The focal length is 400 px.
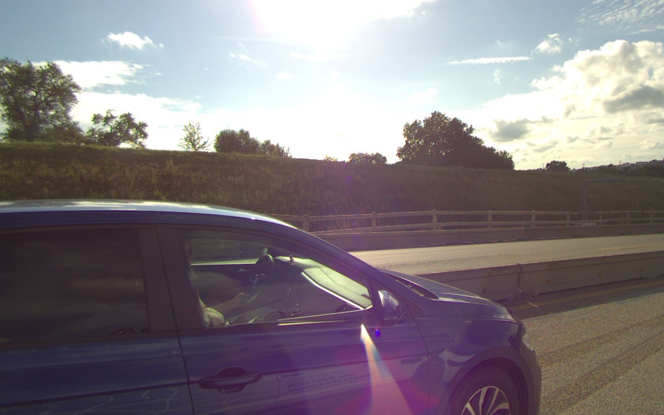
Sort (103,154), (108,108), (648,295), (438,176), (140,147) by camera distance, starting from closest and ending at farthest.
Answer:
(648,295) < (103,154) < (140,147) < (108,108) < (438,176)

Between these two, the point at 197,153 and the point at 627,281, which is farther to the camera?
the point at 197,153

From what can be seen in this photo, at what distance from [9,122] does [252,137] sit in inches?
1233

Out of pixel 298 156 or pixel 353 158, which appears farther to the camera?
pixel 353 158

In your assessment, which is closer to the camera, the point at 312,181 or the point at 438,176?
the point at 312,181

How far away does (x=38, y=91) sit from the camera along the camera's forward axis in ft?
177

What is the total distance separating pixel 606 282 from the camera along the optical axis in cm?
708

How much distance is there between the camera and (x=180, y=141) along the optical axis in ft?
206

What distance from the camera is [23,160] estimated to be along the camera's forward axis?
3984 cm

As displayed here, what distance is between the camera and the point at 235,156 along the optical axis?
5216 centimetres

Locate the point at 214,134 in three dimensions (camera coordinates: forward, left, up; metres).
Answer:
(66.76, 19.16, 11.54)

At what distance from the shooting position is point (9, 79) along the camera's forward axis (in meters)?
51.6

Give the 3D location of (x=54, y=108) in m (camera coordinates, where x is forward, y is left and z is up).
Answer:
(59.84, 39.87, 13.70)

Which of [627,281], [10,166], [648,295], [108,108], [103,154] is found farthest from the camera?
[108,108]

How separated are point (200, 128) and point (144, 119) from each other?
8.55 m

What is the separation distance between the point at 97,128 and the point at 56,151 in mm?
13432

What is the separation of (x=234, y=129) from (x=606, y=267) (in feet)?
215

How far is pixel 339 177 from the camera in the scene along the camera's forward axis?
55935mm

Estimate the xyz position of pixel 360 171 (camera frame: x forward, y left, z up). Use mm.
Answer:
(59370, -4280, 5074)

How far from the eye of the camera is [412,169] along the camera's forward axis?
215 feet

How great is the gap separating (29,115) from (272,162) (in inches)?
1240

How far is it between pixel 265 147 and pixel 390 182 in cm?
2256

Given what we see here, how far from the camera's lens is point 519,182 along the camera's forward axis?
76314 mm
